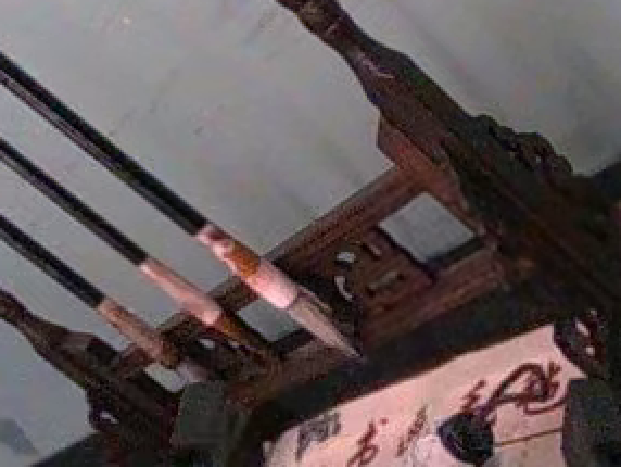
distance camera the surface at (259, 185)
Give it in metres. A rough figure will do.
That's 0.49 metres.

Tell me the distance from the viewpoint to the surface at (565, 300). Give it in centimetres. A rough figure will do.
Maybe 27 centimetres.

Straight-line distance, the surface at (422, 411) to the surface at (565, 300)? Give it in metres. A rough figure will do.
approx 0.13 metres

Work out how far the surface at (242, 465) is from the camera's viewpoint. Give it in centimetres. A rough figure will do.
The surface at (242, 465) sits about 47 centimetres away.

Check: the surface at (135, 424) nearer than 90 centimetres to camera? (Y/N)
Y.

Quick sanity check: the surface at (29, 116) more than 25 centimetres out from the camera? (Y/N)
Y.

